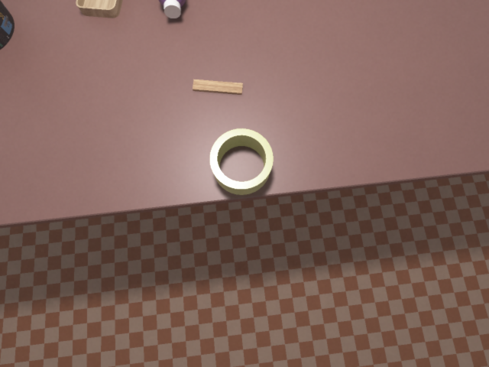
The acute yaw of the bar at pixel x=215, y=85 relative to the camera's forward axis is 86 deg.
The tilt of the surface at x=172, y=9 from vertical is 1 deg.
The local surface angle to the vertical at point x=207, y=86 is 89 deg.
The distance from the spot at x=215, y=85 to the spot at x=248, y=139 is 0.133 meters.
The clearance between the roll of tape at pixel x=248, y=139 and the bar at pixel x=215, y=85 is 0.087 meters.
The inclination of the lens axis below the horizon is 77 deg.
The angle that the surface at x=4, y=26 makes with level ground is 81 deg.
